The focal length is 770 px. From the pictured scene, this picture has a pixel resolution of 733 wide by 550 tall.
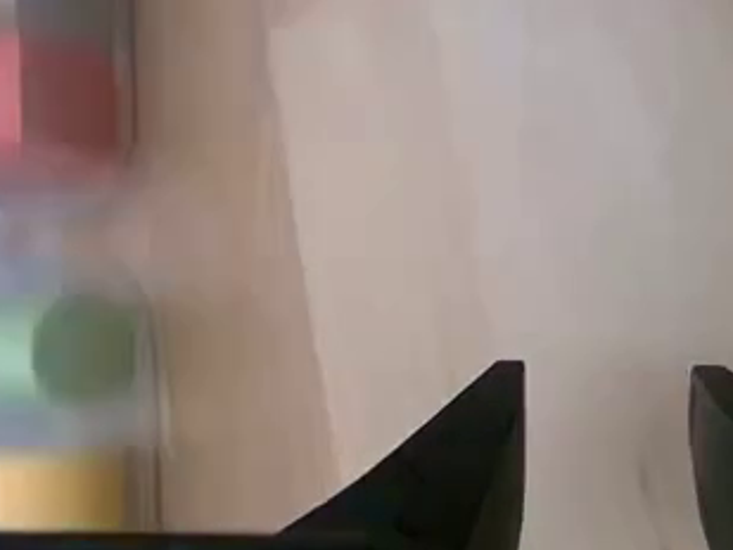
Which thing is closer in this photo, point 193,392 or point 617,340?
point 617,340

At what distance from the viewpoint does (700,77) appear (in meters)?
0.157

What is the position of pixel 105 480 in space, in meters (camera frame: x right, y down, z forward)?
(-0.066, 0.053, 0.217)

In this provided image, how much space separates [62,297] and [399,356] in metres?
0.105

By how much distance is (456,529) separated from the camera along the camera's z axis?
0.203 ft

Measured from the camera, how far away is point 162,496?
222 millimetres

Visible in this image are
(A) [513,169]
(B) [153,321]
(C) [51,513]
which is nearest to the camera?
(A) [513,169]

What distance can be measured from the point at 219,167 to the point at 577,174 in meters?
0.104

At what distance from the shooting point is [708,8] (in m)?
0.158

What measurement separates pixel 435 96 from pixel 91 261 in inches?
4.64

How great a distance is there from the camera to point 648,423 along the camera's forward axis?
155mm

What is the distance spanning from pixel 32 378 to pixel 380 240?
9.5 cm

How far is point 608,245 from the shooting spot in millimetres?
164

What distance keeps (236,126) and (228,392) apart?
73 mm

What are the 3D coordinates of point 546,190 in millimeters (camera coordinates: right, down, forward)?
(42, -20, 173)

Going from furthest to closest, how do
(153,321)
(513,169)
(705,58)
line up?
(153,321)
(513,169)
(705,58)

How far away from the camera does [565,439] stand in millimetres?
164

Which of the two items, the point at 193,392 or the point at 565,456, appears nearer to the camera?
the point at 565,456

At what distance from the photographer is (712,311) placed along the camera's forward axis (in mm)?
150

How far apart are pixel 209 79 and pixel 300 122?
0.117 feet

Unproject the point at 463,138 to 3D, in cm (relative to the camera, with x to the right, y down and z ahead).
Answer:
(2.4, -3.3, 18.7)

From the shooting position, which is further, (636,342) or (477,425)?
(636,342)

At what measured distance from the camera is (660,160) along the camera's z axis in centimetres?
16.0
